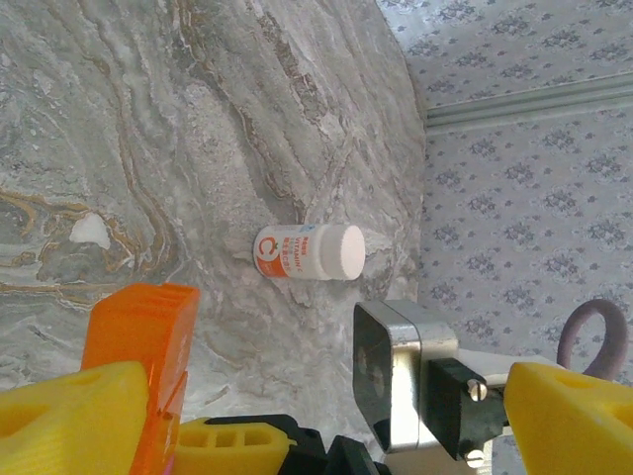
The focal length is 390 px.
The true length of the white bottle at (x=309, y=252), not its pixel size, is 4 in.
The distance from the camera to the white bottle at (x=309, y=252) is 11 in.
